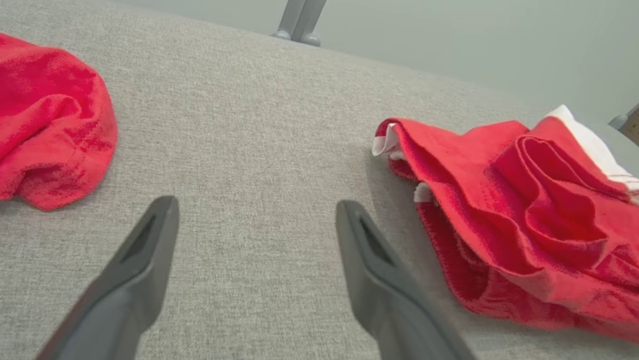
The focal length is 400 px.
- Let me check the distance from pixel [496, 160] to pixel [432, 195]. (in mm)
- 42 millimetres
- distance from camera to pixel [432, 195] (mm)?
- 233 millimetres
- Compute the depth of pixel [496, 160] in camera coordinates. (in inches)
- 9.5 inches
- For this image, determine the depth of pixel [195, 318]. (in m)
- 0.147 metres
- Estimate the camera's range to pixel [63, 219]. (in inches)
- 5.8 inches
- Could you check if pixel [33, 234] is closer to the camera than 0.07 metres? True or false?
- False
